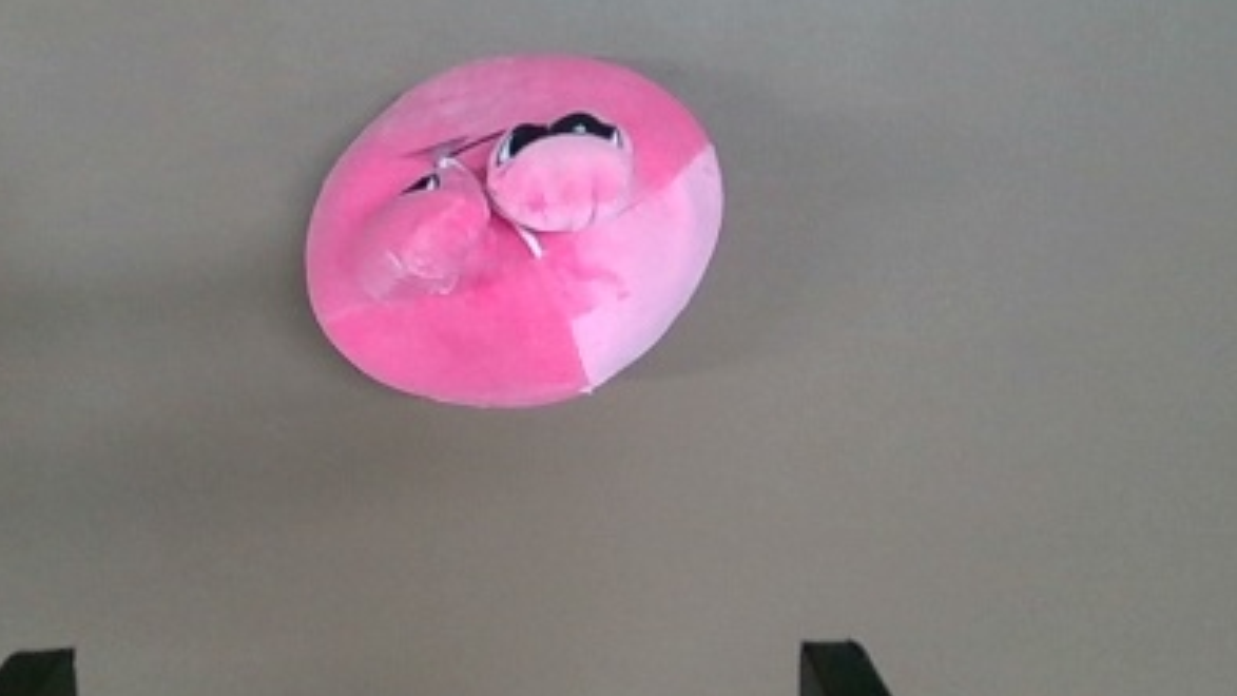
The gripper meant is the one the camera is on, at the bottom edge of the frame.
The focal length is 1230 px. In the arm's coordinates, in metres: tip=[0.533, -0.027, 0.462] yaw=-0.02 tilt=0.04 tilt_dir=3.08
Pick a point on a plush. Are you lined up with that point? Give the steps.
Plush: pixel (510, 235)
Going straight down, the gripper lands at: (522, 284)
Offset right in the picture ~ -0.004 m
Offset up in the picture ~ 0.021 m
Picture right, in the arm's axes = (cos(yaw), sin(yaw)) = (cos(-0.02), sin(-0.02)) = (1.000, -0.020)
Picture up, in the arm's axes = (-sin(yaw), cos(yaw)) = (0.020, 1.000)
Move = offset right * picture right + offset up * picture up = -0.004 * (1.000, -0.020) + 0.021 * (0.020, 1.000) = (-0.004, 0.021) m
Target = tip + move = (0.533, -0.027) + (-0.004, 0.021) = (0.529, -0.006) m
Distance to move = sqrt((-0.004)**2 + 0.021**2) = 0.021 m
Lined up (within 0.02 m)? 0.021 >= 0.02, so no
